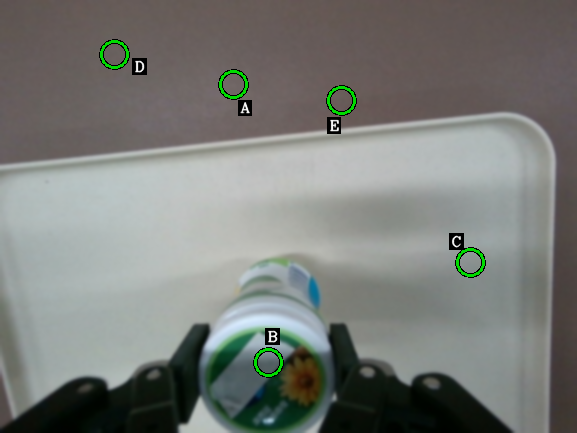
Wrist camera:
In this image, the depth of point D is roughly 22.6 centimeters.
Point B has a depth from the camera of 13.1 centimeters.
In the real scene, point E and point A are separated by 7.1 centimeters, point to point.
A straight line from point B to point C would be 17.1 centimeters long.
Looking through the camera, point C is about 23.8 centimeters away.
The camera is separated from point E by 22.6 centimeters.
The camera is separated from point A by 22.6 centimeters.
